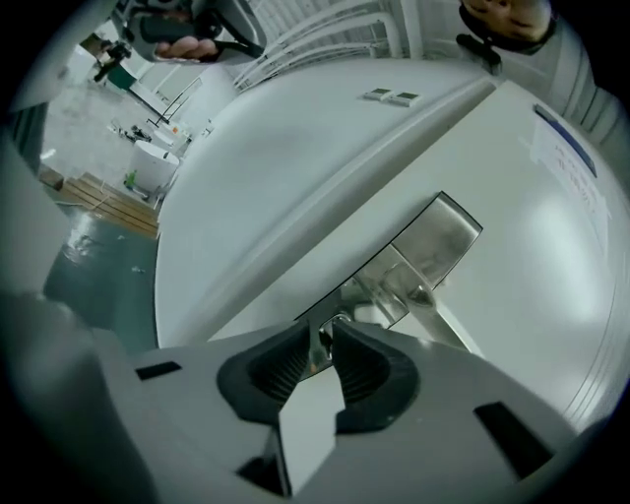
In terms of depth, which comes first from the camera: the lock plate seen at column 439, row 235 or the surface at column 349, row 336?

The surface at column 349, row 336

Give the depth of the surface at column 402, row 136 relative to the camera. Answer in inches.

Around 9.0 in

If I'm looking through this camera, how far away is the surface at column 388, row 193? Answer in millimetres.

Around 168 mm

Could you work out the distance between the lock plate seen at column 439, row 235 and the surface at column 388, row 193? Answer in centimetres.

Around 7.8 cm

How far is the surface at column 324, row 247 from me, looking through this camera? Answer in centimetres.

Around 18.4 cm

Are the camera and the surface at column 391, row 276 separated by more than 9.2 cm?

Yes

